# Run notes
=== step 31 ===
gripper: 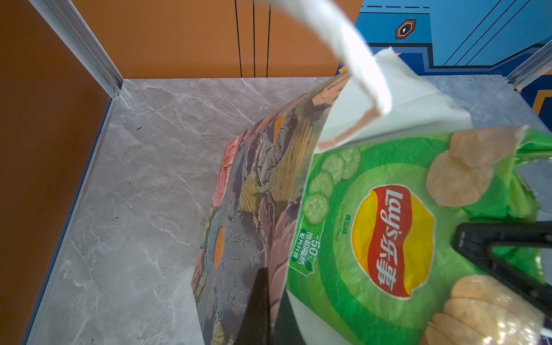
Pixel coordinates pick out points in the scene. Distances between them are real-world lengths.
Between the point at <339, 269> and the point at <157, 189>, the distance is 35.9 cm.
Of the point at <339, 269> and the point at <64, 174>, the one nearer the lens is the point at <339, 269>.
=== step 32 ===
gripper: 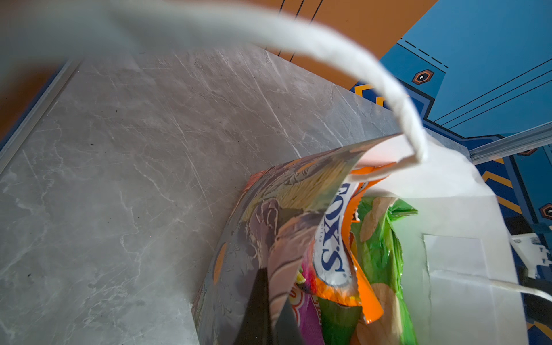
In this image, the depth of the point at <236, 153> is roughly 37.8 cm.
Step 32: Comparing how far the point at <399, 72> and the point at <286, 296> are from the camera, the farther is the point at <399, 72>.
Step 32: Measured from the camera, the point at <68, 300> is 23.7 cm away.
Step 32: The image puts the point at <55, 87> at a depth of 30.8 cm.
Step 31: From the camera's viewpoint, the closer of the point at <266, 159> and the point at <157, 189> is the point at <266, 159>.
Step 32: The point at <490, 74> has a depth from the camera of 50.7 cm.
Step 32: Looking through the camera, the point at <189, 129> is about 36.1 cm away.
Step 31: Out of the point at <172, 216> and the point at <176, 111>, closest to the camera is the point at <172, 216>.
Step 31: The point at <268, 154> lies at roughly 11.4 cm from the camera.
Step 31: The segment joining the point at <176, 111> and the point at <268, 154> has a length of 43.8 cm.
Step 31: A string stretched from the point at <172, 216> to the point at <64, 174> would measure 23.0 cm.
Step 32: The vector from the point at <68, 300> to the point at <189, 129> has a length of 27.1 cm.
